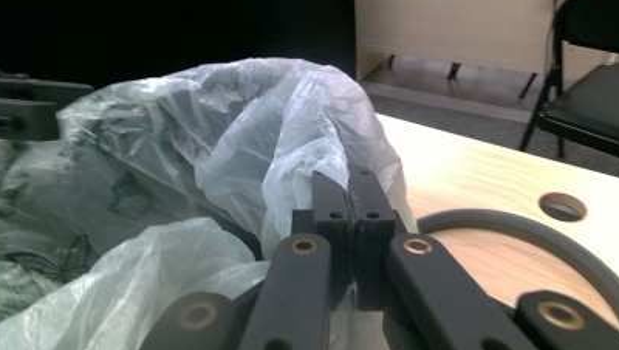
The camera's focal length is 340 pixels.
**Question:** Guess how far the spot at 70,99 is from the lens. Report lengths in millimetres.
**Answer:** 237 mm.

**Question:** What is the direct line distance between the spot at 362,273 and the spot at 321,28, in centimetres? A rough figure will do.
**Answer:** 162 cm.

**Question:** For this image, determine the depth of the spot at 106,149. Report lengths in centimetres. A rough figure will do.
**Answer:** 23 cm.

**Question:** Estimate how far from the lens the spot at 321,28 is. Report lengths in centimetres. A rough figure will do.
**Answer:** 154 cm.

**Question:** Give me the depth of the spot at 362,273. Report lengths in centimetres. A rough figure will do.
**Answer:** 8 cm.

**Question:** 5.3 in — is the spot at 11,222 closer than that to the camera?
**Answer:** Nope.

